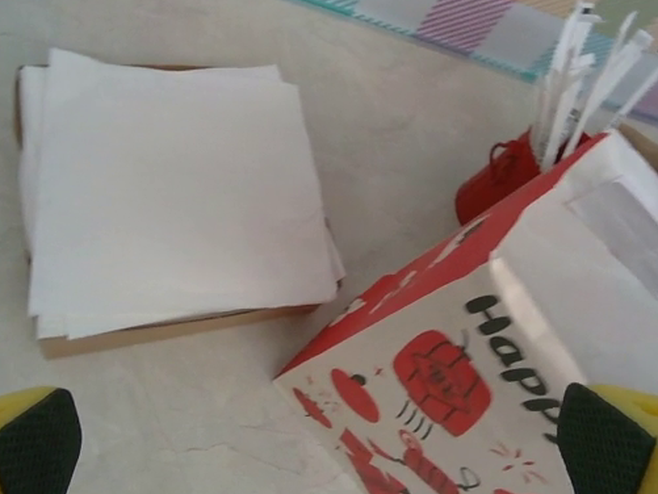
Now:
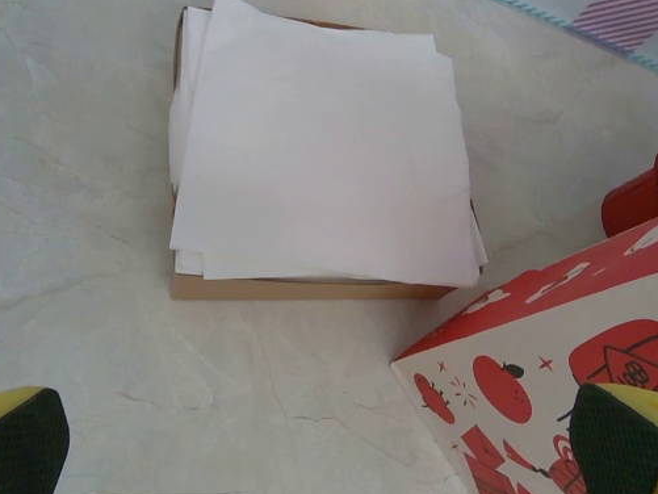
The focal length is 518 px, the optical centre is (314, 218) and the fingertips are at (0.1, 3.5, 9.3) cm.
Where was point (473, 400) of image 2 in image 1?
[338, 406]
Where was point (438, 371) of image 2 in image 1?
[308, 384]
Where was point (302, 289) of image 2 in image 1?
[173, 329]
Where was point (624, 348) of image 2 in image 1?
[425, 355]
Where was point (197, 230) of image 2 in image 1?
[57, 291]
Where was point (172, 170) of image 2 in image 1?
[26, 234]
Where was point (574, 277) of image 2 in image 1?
[404, 286]
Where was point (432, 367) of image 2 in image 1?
[304, 381]
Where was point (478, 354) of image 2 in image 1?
[332, 367]
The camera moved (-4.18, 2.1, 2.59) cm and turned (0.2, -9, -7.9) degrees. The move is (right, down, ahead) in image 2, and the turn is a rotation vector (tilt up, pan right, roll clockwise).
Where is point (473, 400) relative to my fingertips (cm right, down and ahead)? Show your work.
Same point in image 1: (338, 406)
Lens distortion: small
Without the rotation = (338, 406) rotated by (-0.2, 9, 7.9) degrees = (394, 418)
Disparity in x = 394 - 473 = -79 px
Pixels from centre = 394 - 314 = 80 px
Depth = (focal length * move right - pixels from centre * move ahead) / disparity = (518 * (-4.18) - 80 * 2.59) / (-79) = (-2165.24 - 207.2) / (-79) = -2372.44 / (-79) = 30.0 cm
Right of the camera = (x - centre x) * depth / focal length = (473 - 314) * 30.0 / 518 = 9.2 cm
Down from the camera = (y - centre y) * depth / focal length = (400 - 218) * 30.0 / 518 = 10.5 cm
Offset = (right, down, depth) - fingertips = (9.2, 10.5, 30.0) - (0.1, 3.5, 9.3) = (9.1, 7.0, 20.7) cm
Is that point where the fingertips would close? no
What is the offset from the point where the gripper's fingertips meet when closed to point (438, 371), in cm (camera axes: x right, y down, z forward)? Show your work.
Same point in image 1: (308, 384)
Lens distortion: small
Without the rotation = (308, 384) rotated by (-0.2, 9, 7.9) degrees = (366, 390)
Disparity in x = 366 - 438 = -72 px
Pixels from centre = 366 - 314 = 52 px
Depth = (focal length * move right - pixels from centre * move ahead) / disparity = (518 * (-4.18) - 52 * 2.59) / (-72) = (-2165.24 - 134.68) / (-72) = -2299.92 / (-72) = 31.9 cm
Right of the camera = (x - centre x) * depth / focal length = (438 - 314) * 31.9 / 518 = 7.6 cm
Down from the camera = (y - centre y) * depth / focal length = (371 - 218) * 31.9 / 518 = 9.4 cm
Offset = (right, down, depth) - fingertips = (7.6, 9.4, 31.9) - (0.1, 3.5, 9.3) = (7.5, 5.9, 22.6) cm
Is that point where the fingertips would close? no
